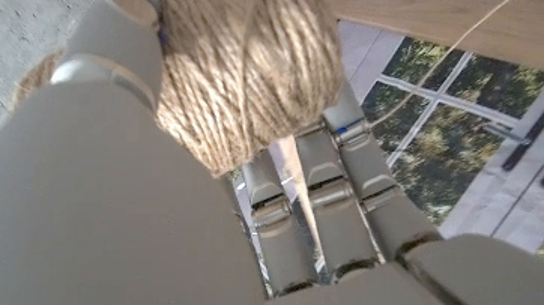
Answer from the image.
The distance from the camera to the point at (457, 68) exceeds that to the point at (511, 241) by 144 millimetres.
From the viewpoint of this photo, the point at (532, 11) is 472 millimetres away.
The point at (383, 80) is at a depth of 662 millimetres.
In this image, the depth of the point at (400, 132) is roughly 601 millimetres.
